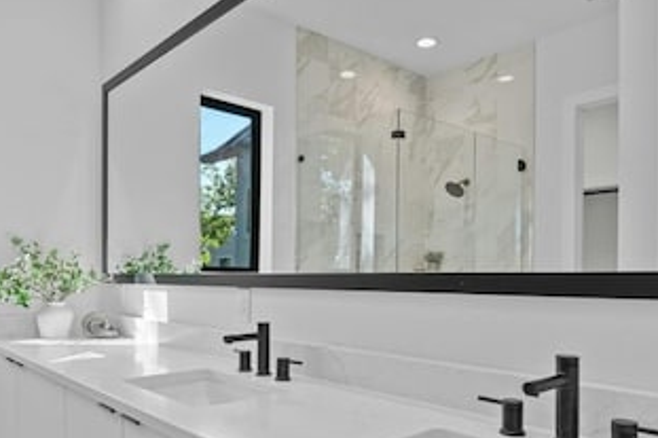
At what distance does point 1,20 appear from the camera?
2.63 meters

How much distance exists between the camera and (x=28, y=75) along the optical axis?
106 inches

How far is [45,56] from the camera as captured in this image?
2766 millimetres

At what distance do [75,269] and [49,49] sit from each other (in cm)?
107

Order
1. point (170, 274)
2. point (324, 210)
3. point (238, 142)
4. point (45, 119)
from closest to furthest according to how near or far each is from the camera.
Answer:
point (324, 210), point (238, 142), point (170, 274), point (45, 119)

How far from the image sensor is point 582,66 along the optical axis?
1102 millimetres

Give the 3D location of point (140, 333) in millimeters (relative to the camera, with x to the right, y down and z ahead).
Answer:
(-829, 509, 2452)

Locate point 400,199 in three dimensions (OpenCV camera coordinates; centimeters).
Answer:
(17, -4, 144)

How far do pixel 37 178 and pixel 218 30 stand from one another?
123cm

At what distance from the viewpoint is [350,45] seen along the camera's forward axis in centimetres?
158

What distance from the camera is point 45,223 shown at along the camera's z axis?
8.78 ft

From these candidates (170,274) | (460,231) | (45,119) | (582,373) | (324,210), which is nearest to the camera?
(582,373)

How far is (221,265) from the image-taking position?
6.63 ft

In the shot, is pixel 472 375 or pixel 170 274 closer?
pixel 472 375

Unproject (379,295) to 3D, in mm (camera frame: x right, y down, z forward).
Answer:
(126, 201, 1457)

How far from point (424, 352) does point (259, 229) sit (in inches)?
29.8

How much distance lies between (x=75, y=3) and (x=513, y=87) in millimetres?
2469

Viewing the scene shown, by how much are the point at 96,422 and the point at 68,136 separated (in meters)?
1.79

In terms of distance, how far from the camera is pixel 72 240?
2759 millimetres

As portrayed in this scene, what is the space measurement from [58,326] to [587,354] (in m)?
2.20

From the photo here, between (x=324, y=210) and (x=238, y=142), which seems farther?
(x=238, y=142)

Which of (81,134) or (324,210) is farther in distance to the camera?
(81,134)

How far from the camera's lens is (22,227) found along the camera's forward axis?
8.52ft
